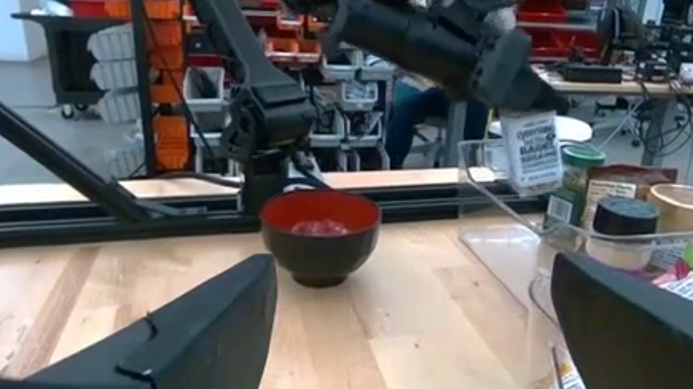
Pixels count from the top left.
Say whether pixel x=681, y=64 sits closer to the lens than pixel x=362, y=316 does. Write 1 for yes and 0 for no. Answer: 0
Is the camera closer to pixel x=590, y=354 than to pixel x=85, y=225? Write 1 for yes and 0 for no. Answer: 1
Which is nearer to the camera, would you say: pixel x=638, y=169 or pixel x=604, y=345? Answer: pixel x=604, y=345
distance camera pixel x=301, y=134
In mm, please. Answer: 572 millimeters
